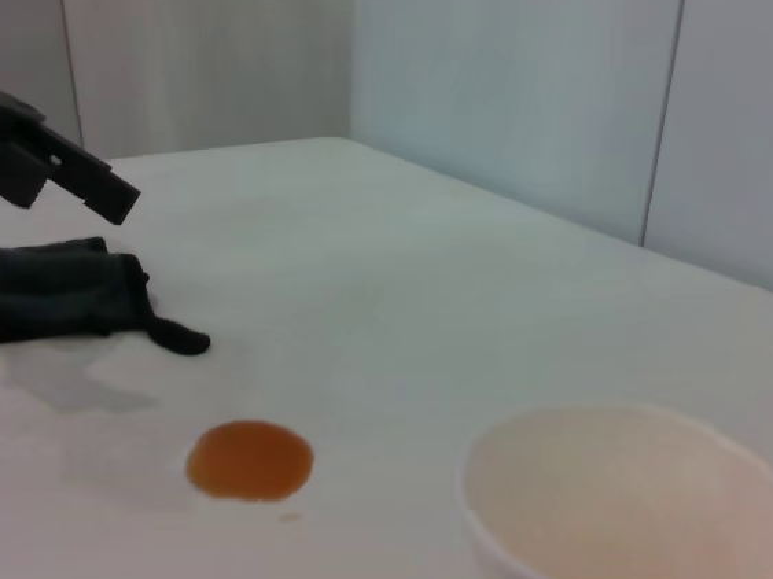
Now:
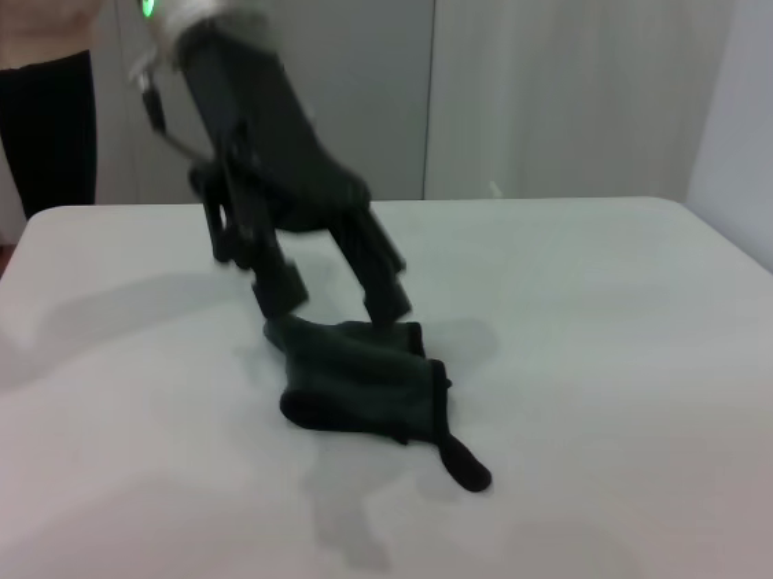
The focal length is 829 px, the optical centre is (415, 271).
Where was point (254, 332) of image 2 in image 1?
out of view
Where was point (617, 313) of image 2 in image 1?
[307, 214]
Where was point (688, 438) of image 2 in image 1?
[392, 281]
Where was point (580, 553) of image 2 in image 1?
[311, 373]
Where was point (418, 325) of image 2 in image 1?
[101, 240]
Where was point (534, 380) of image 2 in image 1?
[238, 269]
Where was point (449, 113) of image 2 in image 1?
[104, 143]
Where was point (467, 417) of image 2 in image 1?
[173, 306]
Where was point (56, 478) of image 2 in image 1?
out of view
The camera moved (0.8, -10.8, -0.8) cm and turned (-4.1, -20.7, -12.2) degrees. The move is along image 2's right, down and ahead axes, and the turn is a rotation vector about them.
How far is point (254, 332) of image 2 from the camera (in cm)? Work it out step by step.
Same point in image 1: out of view, so can't triangulate
Depth by eye ≈ 53.9 cm
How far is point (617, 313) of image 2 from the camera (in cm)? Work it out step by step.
Same point in image 1: (307, 214)
Lens distortion: small
Without the rotation = (307, 214) rotated by (4.1, 20.7, 12.2) degrees = (631, 162)
Parallax in y = 162 - 313 = -151 px
Pixels from centre = 162 - 271 = -109 px
Depth = (focal length · move down - pixels from centre · move ahead) / parallax = (829 · (-10.8) - (-109) · (-0.8)) / (-151) = (-8953.2 - 87.2) / (-151) = -9040.4 / (-151) = 59.9 cm
